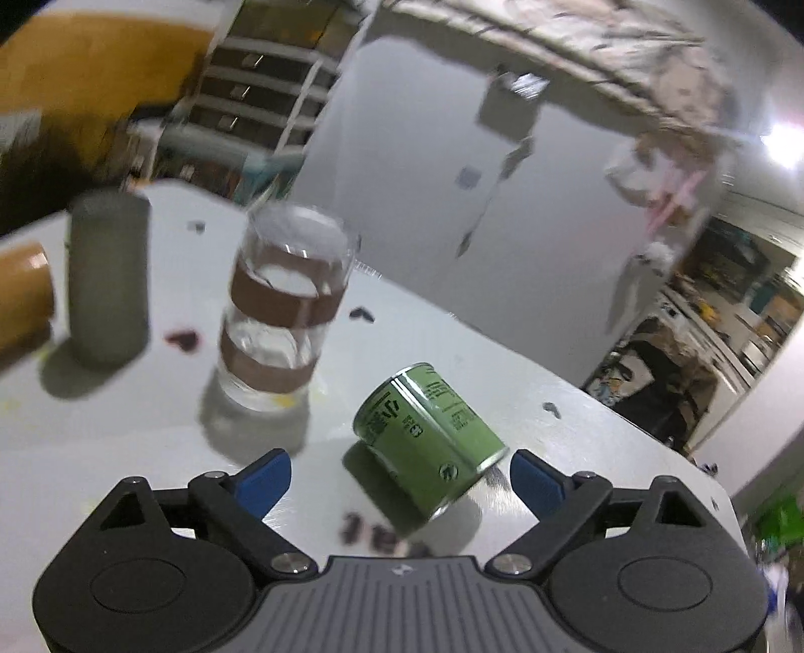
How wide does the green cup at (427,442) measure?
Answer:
8.6 cm
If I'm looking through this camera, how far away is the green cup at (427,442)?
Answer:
22.0 cm
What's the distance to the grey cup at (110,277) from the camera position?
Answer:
18.5 cm
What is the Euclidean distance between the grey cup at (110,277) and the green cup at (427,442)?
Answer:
23.2 cm
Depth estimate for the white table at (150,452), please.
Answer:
19.4 cm
